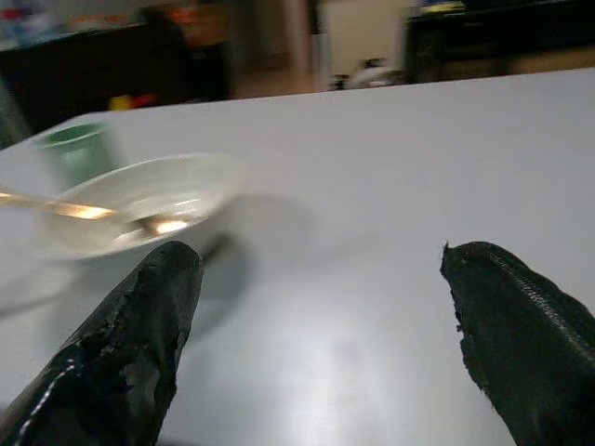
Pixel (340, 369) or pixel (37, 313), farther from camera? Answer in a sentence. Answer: Of pixel (340, 369) and pixel (37, 313), the more remote from the camera is pixel (37, 313).
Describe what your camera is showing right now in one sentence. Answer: My two dark gripper fingers are over a pale tabletop, with a blurry bowl holding a utensil and a cup off to the left and a cluttered room behind.
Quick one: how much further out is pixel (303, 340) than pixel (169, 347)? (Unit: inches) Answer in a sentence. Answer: From the camera, pixel (303, 340) is more distant than pixel (169, 347) by 6.1 inches.
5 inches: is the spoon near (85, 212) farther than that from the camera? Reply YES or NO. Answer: YES
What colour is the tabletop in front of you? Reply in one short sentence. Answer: The tabletop is white.
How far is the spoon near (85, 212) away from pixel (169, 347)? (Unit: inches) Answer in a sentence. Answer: A string stretched from the spoon near (85, 212) to pixel (169, 347) would measure 10.4 inches.
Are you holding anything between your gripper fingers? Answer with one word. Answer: No
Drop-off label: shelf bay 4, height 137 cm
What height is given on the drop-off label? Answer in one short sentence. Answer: The height given is 137 cm.
